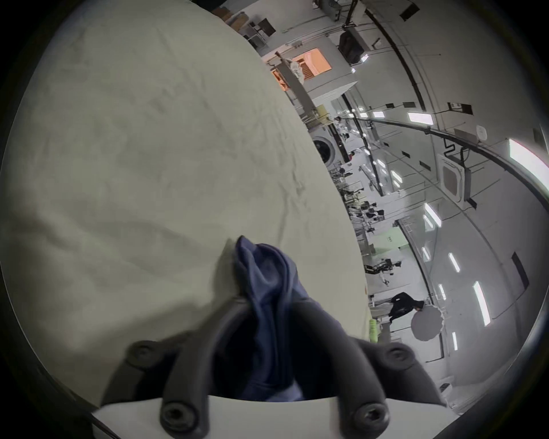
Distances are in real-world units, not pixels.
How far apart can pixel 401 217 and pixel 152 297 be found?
8.753 meters

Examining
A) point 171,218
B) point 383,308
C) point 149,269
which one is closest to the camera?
point 149,269

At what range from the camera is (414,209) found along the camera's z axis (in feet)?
19.265

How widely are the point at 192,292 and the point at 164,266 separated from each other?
23 millimetres

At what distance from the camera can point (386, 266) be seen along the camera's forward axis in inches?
148.56

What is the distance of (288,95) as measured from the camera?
528.3 centimetres

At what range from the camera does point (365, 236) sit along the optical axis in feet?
16.250

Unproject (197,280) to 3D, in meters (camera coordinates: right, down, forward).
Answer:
(-0.048, 0.038, 0.089)

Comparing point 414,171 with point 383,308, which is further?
point 414,171

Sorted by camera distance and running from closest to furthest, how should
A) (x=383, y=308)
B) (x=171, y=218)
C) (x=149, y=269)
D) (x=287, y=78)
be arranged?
(x=149, y=269) → (x=171, y=218) → (x=287, y=78) → (x=383, y=308)

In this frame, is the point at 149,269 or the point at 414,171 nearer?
the point at 149,269

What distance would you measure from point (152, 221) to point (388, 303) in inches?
153.00

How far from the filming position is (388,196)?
6.351m

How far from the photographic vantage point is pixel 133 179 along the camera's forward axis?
0.230 feet

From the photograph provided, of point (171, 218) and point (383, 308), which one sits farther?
point (383, 308)

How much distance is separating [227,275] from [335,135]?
86.30 inches

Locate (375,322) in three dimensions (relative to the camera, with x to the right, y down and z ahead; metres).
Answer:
(0.591, 0.602, 0.707)

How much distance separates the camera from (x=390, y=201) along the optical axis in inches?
242.36

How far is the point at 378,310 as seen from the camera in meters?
2.555

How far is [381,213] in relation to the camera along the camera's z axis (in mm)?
4588

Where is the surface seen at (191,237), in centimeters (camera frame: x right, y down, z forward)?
(-5.4, 1.2, 9.6)

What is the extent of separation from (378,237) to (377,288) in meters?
2.093

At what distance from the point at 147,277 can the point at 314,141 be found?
7.494 ft
